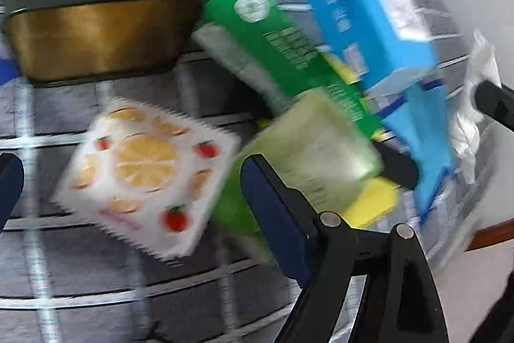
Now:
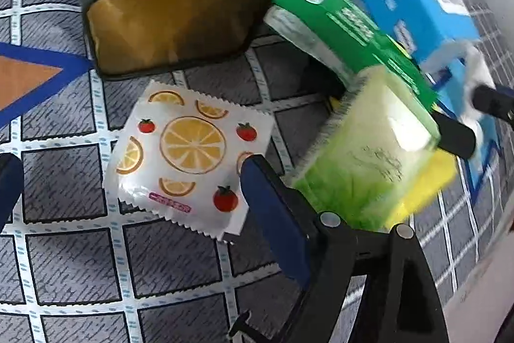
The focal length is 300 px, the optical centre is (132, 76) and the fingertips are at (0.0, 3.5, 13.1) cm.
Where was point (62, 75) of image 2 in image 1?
out of view
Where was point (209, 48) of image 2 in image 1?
[135, 62]
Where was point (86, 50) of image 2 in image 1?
[16, 57]
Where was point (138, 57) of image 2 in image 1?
[63, 67]
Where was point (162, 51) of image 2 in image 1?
[87, 63]
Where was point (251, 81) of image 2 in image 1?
[176, 97]
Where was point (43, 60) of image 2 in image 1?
out of view
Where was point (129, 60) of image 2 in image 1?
[54, 69]
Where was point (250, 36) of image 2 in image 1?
[179, 51]
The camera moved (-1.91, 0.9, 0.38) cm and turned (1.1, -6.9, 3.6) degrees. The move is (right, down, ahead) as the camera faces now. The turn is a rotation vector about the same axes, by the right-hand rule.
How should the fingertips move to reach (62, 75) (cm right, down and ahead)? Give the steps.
Same point in image 1: out of view, so can't triangulate
Depth by eye ≈ 14.9 cm
Right of the camera = (x - centre x) × depth / focal length = (62 - 132) × 14.9 / 300 = -3.5 cm
Down from the camera = (y - centre y) × depth / focal length = (75 - 76) × 14.9 / 300 = 0.0 cm
Offset = (right, down, depth) - fingertips = (-3.5, 0.0, 14.9) - (0.0, 3.5, 13.1) = (-3.5, -3.5, 1.8) cm
Between the fingers? no
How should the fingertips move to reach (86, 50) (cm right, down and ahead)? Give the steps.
Same point in image 1: (16, 57)
Lens distortion: too large to triangulate
Depth by eye ≈ 15.6 cm
Right of the camera = (x - centre x) × depth / focal length = (86 - 132) × 15.6 / 300 = -2.4 cm
Down from the camera = (y - centre y) × depth / focal length = (50 - 76) × 15.6 / 300 = -1.4 cm
Offset = (right, down, depth) - fingertips = (-2.4, -1.4, 15.6) - (0.0, 3.5, 13.1) = (-2.4, -4.9, 2.5) cm
Between the fingers? no
